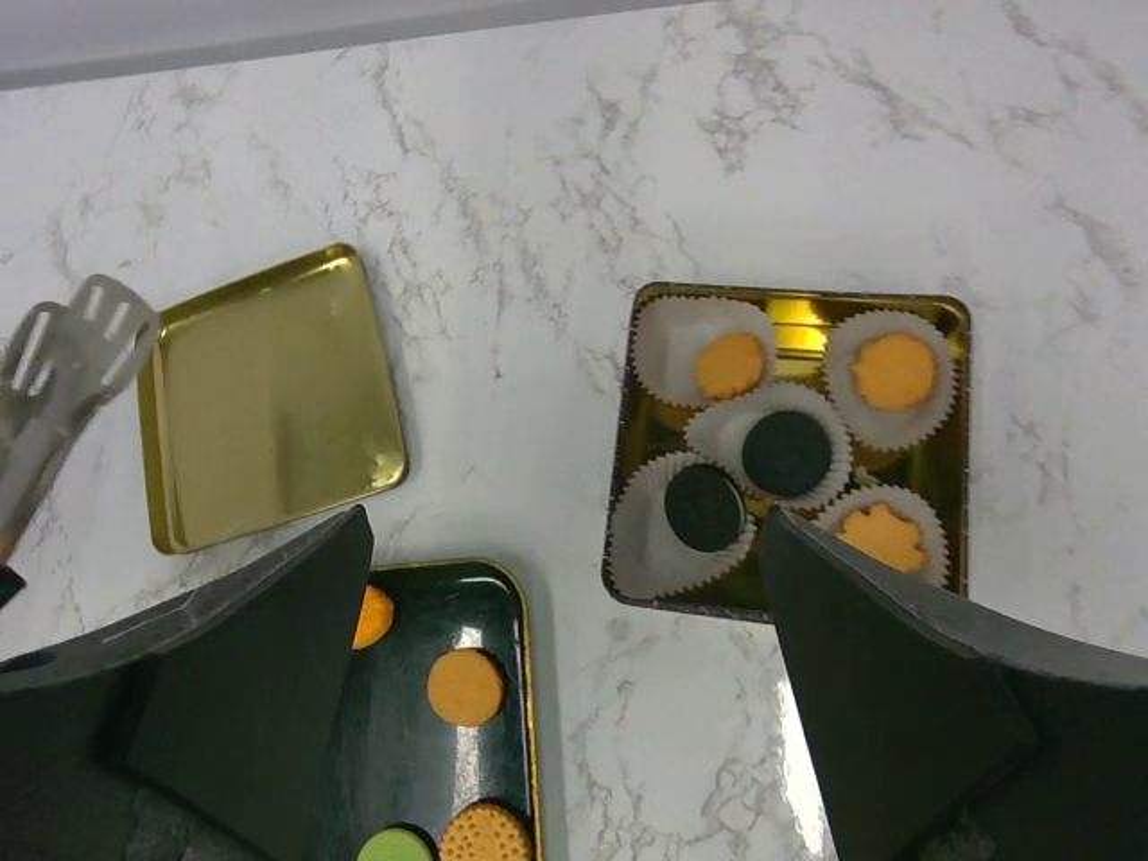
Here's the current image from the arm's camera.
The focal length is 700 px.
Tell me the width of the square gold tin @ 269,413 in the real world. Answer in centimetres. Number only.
17.5

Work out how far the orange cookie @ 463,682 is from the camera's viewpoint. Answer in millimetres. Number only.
388

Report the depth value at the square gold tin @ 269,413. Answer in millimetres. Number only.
465

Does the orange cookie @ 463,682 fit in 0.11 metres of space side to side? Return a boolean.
True

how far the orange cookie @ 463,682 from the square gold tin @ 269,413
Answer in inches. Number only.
8.7

